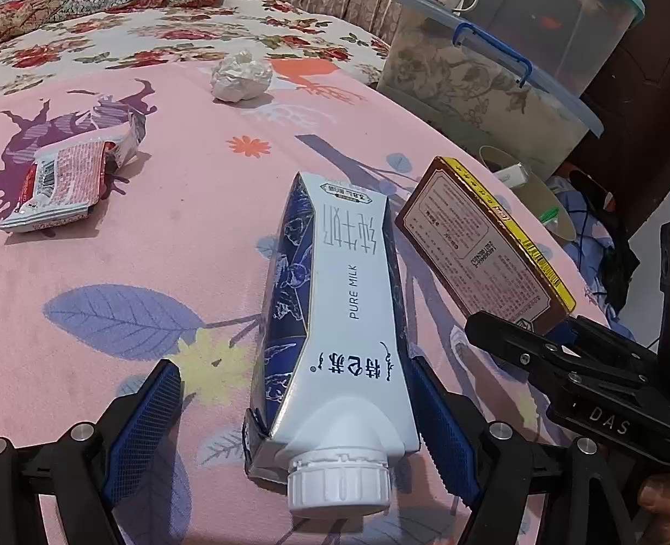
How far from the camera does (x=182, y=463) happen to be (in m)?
0.096

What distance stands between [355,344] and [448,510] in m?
0.102

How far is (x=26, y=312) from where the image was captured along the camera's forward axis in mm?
100

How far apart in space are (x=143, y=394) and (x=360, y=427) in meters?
0.062

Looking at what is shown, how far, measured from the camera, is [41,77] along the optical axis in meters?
0.351

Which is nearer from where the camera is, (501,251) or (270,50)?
(501,251)

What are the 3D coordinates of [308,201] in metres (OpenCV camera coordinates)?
(-0.011, -0.029, 0.133)

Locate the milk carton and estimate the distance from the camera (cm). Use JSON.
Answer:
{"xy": [341, 306], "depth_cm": 10.4}

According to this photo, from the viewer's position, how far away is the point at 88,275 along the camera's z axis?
12.4 cm

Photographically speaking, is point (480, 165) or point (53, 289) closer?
point (53, 289)

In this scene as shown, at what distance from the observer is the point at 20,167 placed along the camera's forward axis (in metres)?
0.145

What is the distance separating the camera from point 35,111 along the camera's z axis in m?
0.193

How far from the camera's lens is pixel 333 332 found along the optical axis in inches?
3.82

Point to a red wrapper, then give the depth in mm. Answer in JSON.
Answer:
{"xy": [63, 180], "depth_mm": 143}

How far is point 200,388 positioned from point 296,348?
54 mm

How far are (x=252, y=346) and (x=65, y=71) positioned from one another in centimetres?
66.5

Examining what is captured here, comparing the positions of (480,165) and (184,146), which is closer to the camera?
(184,146)

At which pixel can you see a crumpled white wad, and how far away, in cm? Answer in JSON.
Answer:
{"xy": [241, 75], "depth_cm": 26.7}

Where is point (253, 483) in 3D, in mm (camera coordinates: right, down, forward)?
(-28, 77, 102)

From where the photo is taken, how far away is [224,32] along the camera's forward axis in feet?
2.399
